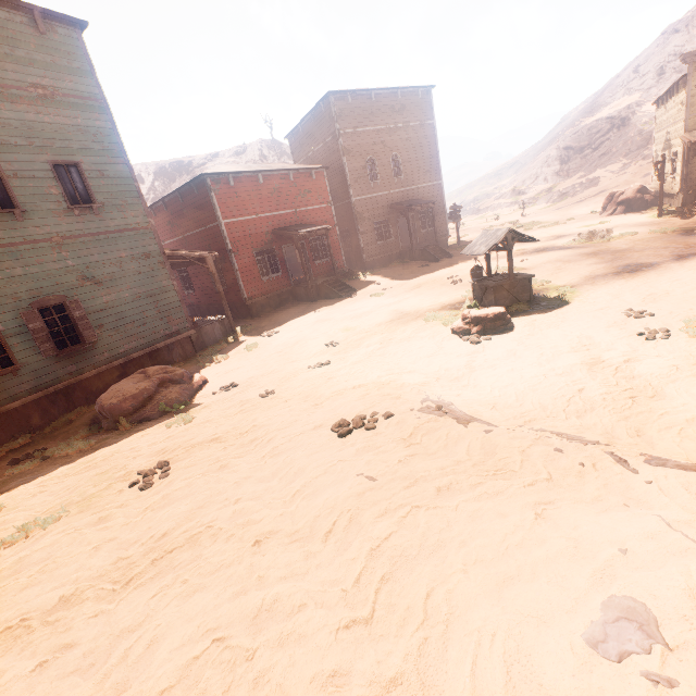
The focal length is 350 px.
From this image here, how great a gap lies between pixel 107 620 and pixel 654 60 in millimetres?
82856

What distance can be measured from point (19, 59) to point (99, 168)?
9.63 feet

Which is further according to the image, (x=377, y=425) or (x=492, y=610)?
(x=377, y=425)

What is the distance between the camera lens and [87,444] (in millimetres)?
7398

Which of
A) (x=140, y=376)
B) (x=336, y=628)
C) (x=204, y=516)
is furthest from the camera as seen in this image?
(x=140, y=376)

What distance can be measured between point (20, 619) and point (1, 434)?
379 inches

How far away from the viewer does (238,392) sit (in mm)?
9180

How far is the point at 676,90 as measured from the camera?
832 inches

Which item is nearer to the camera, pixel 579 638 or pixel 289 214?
pixel 579 638

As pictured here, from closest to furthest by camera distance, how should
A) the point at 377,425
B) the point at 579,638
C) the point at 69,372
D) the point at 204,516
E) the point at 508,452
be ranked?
the point at 579,638
the point at 508,452
the point at 204,516
the point at 377,425
the point at 69,372

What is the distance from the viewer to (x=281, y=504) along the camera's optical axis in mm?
3242

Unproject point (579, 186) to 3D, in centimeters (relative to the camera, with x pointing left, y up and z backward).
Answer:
(-2972, 2077, -4475)

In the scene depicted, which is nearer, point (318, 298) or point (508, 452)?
point (508, 452)

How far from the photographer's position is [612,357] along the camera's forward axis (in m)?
6.70

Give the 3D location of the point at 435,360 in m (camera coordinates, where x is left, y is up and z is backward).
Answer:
(-2.08, -0.30, -8.27)

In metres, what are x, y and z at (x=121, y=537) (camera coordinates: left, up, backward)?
(2.30, -1.92, -3.52)

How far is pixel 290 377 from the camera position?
9312 millimetres

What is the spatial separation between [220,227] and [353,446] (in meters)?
15.9

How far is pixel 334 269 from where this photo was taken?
20.1 meters

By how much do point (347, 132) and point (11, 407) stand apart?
861 inches

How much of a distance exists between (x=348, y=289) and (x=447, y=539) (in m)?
17.5

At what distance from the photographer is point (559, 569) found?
5.17 ft

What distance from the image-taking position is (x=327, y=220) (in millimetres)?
21969
